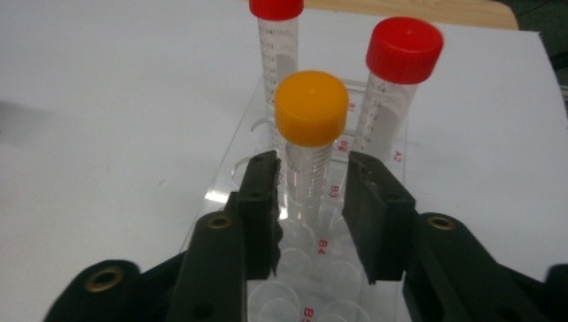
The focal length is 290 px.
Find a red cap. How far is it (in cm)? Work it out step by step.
Pixel: (407, 40)
Edge pixels: (370, 42), (437, 58)
Size in pixels = √((437 − 370)² + (58 − 42)²) = 69 px
Actual size ≈ 2.0 cm
Depth = focal length × actual size ÷ size in pixels = 290 × 2.0 ÷ 69 = 8.4 cm
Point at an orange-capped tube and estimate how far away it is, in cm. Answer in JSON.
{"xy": [310, 97], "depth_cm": 7.9}
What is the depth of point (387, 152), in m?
0.102
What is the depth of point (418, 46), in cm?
8.1
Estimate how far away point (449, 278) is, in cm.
5.3
